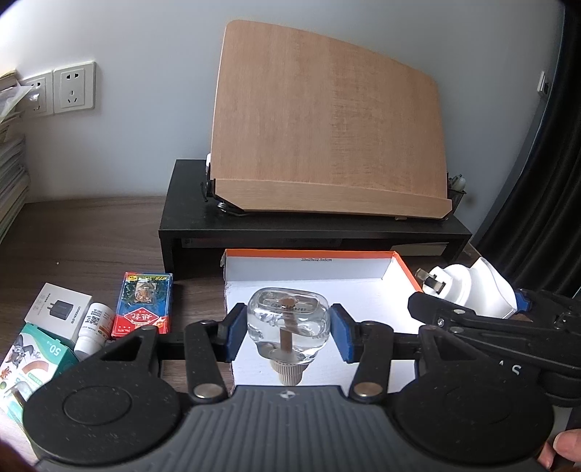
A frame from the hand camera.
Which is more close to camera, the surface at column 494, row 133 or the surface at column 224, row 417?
The surface at column 224, row 417
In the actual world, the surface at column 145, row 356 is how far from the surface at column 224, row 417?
3.8 cm
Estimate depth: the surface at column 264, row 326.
13.2 cm
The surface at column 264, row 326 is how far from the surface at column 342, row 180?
26.5 cm
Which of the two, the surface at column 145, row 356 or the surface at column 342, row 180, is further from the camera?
The surface at column 342, row 180
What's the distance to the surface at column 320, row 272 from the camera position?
34.4 cm
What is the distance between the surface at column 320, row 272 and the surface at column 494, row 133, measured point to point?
66.8 cm
